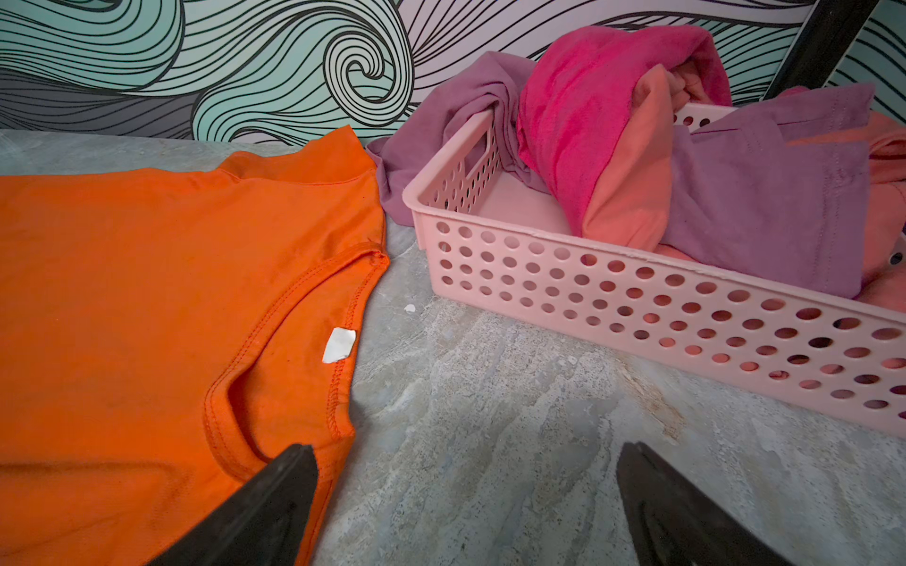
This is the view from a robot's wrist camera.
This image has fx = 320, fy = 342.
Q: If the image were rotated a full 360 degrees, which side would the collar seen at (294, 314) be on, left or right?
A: left
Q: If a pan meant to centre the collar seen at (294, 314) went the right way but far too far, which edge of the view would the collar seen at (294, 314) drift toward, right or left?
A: right
